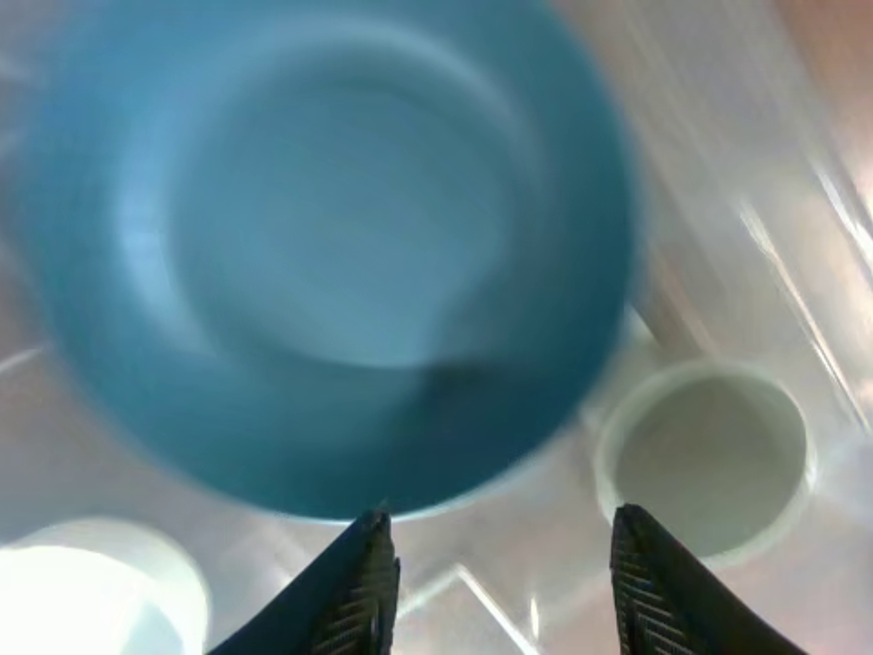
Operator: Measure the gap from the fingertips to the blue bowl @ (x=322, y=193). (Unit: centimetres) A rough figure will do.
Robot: 18 centimetres away.
